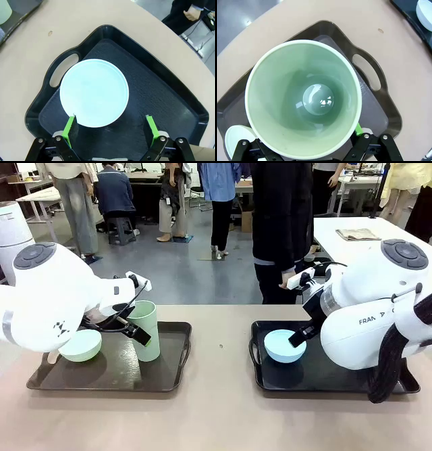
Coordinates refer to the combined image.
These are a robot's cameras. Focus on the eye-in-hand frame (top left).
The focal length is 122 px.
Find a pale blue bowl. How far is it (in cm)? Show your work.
Position in the image: (94, 92)
Endpoints: (66, 72), (122, 113)
Size in pixels = √((122 − 66)² + (113 − 72)²) = 69 px
Actual size ≈ 11.2 cm
Depth = focal length × actual size ÷ size in pixels = 122 × 11.2 ÷ 69 = 19.8 cm
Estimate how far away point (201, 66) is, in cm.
31.3
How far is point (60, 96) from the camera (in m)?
0.184
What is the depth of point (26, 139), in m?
0.210
